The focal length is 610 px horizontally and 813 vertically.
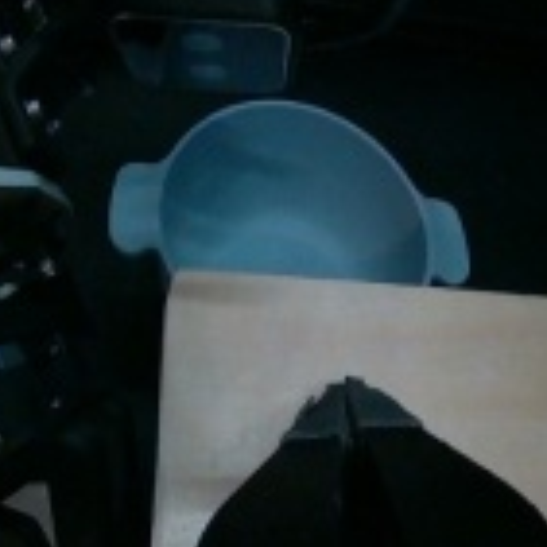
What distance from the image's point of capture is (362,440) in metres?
0.11

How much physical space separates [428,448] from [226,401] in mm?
64

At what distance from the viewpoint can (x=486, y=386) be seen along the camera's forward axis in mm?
166

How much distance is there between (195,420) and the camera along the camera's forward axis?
0.15 metres

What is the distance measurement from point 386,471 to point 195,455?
59 mm

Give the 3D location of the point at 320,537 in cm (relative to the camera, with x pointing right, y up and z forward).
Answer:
(0.6, -2.7, 8.2)

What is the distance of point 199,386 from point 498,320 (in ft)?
0.30

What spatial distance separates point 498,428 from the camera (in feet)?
0.52

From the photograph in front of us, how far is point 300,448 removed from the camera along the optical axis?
0.11 meters

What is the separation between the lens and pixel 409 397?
6.37 inches

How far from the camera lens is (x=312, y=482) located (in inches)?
3.73

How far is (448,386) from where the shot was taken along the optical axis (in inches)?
6.50

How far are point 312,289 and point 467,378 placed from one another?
0.158ft

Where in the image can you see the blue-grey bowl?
[277,192]

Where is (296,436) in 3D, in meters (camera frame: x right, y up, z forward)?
(0.004, -0.022, 0.109)
